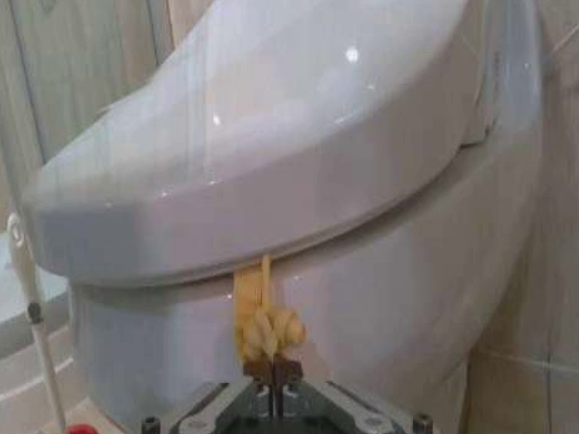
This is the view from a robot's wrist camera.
<question>Tell me the distance between the camera and the surface at (534,30).</question>
<answer>55.9 centimetres</answer>
<question>depth check: the surface at (528,36) vs the surface at (524,139), which is farther</question>
<answer>The surface at (528,36)</answer>
<question>I'd like to know which is nearer the camera: the surface at (538,248) or the surface at (155,11).</question>
<answer>The surface at (538,248)</answer>
<question>Depth to the surface at (577,139), please.</question>
<answer>70.4 centimetres</answer>
<question>Guess how far the surface at (567,8) is from the lens.</question>
<answer>67.7 centimetres</answer>
